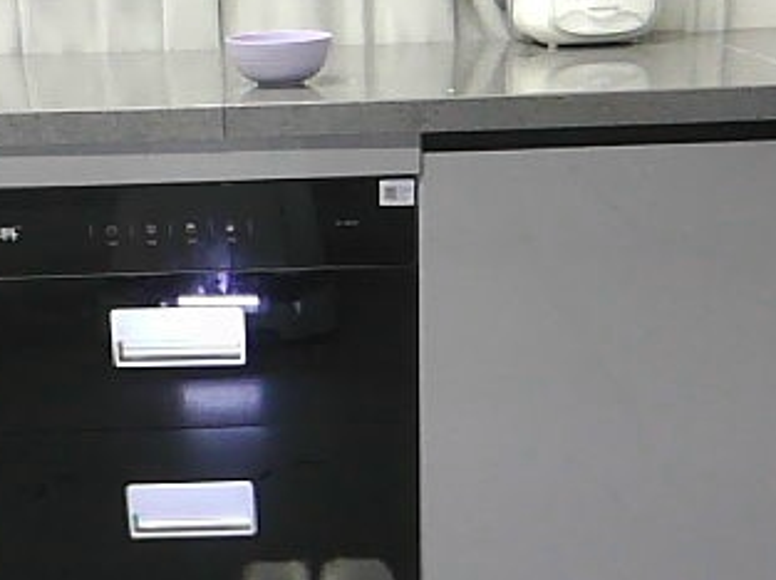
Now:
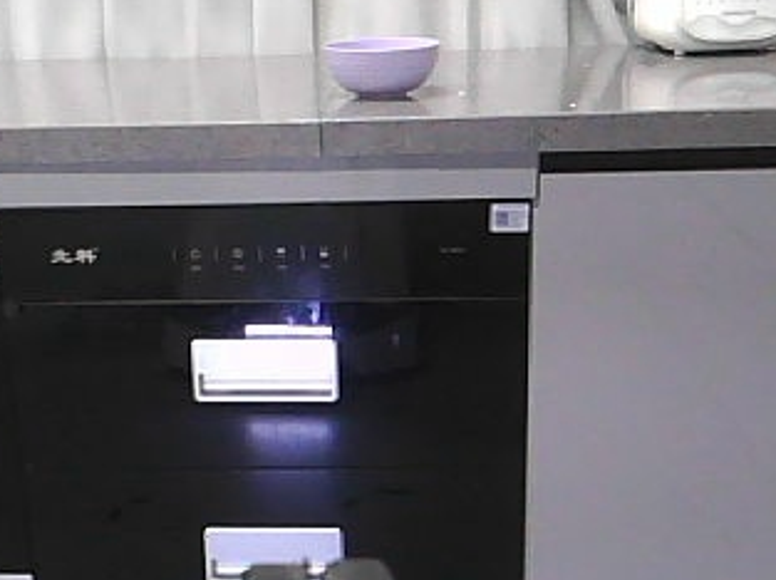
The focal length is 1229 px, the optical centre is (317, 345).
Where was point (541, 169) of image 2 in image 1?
[423, 148]
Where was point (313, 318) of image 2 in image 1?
[222, 288]
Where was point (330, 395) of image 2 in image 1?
[239, 359]
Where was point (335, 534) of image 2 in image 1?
[247, 486]
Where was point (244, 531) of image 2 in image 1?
[163, 487]
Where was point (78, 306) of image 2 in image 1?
[2, 280]
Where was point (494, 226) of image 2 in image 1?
[383, 201]
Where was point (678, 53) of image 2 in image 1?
[551, 46]
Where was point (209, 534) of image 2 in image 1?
[131, 491]
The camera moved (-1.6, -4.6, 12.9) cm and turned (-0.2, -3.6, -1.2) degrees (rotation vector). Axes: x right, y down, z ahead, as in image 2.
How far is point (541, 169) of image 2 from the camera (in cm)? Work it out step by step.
Match in image 1: (423, 148)
Lens distortion: small
With the camera's turn undone = (423, 148) rotated by (0.2, 3.6, 1.2) degrees = (506, 145)
Shift in x = 506 - 541 = -35 px
Pixels from centre = 506 - 317 = 189 px
Depth = (focal length * move right - pixels from centre * move ahead) / shift = (1229 * (-1.6) - 189 * 12.9) / (-35) = (-1966.4 - 2438.1) / (-35) = -4404.5 / (-35) = 125.8 cm
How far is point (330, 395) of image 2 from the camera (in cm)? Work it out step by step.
Match in image 1: (239, 359)
Lens distortion: small
With the camera's turn undone = (239, 359) rotated by (0.2, 3.6, 1.2) degrees = (316, 354)
Shift in y = 354 - 395 = -41 px
Pixels from centre = 354 - 345 = 9 px
Depth = (focal length * move down - pixels from centre * move ahead) / shift = (1229 * (-4.6) - 9 * 12.9) / (-41) = (-5653.4 - 116.1) / (-41) = -5769.5 / (-41) = 140.7 cm
